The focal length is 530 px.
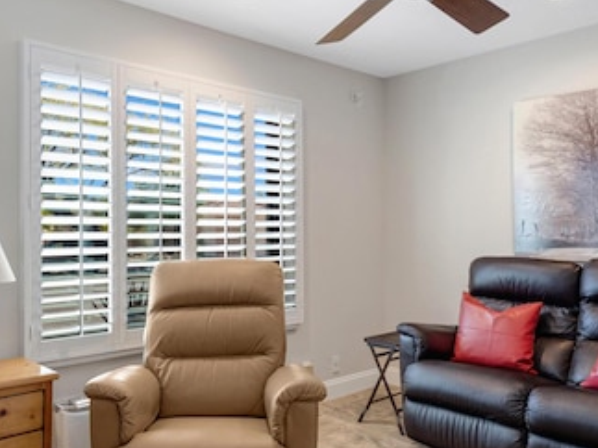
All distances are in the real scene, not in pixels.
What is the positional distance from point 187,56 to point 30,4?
101 cm

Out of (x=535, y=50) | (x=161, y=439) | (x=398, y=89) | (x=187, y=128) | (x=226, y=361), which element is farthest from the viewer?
(x=398, y=89)

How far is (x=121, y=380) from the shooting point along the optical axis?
2.04 metres

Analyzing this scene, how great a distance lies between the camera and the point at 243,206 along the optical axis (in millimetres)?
3647

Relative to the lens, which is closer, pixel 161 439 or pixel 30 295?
pixel 161 439

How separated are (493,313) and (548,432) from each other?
799mm

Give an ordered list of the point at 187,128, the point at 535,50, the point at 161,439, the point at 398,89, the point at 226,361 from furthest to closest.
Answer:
the point at 398,89 > the point at 535,50 > the point at 187,128 > the point at 226,361 > the point at 161,439

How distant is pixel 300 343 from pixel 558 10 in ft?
8.87

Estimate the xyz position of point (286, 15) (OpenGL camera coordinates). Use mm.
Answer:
(-103, 1284, -3373)

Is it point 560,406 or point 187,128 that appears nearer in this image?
point 560,406

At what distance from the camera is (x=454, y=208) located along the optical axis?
4.44m

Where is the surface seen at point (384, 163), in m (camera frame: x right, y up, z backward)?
(0.71, 0.52, -4.88)

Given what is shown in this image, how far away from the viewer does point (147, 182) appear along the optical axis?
304cm

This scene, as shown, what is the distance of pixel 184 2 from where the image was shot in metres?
3.10

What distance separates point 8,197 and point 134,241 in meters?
0.73

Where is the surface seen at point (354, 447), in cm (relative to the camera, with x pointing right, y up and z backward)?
(32, -137, -330)

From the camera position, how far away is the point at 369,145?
4.75 meters

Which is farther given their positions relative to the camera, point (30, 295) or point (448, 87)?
point (448, 87)

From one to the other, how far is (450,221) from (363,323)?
1081 mm

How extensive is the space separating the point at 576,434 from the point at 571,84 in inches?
91.3

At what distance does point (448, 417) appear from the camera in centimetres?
312

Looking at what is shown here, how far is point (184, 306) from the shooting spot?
8.45 feet

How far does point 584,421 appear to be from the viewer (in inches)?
106
